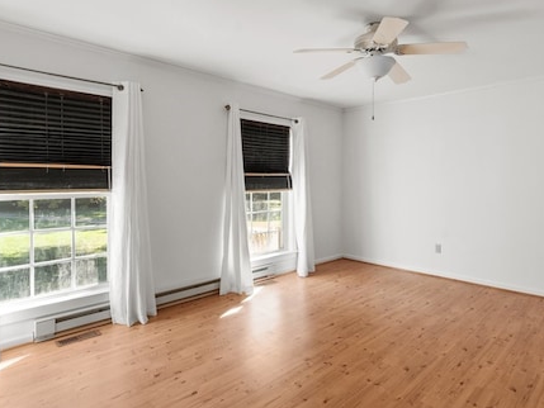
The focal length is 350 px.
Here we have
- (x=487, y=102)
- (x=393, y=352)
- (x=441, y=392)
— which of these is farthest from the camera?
(x=487, y=102)

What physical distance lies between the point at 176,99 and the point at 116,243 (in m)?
1.63

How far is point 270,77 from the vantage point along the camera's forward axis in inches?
161

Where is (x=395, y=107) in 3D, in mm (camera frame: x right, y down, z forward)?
(1899, -1491, 5010)

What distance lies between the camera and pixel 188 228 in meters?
4.05

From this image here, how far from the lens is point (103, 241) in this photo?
365cm

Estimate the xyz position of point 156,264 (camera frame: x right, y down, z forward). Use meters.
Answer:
(-1.18, 0.62, 3.84)

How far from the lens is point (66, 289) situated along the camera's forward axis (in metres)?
3.47

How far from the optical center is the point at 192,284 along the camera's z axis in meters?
4.11

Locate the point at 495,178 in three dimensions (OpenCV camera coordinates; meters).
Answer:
(2.84, -0.33, 4.05)

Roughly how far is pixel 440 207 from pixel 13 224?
4.73m

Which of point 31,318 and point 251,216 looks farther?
point 251,216

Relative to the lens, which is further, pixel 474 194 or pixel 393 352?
pixel 474 194

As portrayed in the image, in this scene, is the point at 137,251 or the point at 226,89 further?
the point at 226,89

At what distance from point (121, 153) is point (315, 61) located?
209cm

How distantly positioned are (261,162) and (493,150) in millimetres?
3017

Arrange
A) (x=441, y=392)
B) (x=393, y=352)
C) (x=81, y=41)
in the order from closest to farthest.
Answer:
1. (x=441, y=392)
2. (x=393, y=352)
3. (x=81, y=41)

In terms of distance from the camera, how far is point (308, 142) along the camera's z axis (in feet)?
17.0

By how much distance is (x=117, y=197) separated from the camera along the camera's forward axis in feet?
11.4

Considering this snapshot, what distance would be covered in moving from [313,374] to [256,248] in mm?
2515

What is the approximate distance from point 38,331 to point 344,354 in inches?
99.7

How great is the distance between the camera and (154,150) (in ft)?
12.3

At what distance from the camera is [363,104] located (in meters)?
5.36
